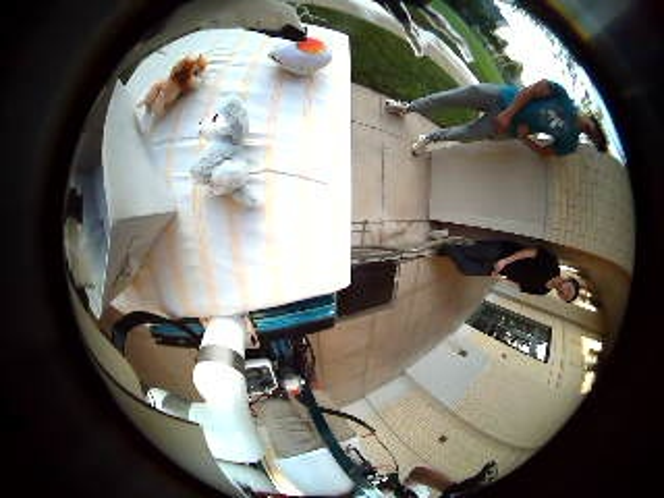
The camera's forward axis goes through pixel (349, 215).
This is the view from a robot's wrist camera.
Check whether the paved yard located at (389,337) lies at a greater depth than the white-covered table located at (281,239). yes
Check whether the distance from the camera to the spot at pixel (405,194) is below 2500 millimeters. yes
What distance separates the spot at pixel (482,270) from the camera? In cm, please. I'd estimate 111.9 centimeters.
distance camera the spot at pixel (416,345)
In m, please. The depth is 2.082 meters.
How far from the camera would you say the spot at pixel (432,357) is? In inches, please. About 94.9 inches from the camera.
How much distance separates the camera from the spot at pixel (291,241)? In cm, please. Looks like 28.1 centimeters.
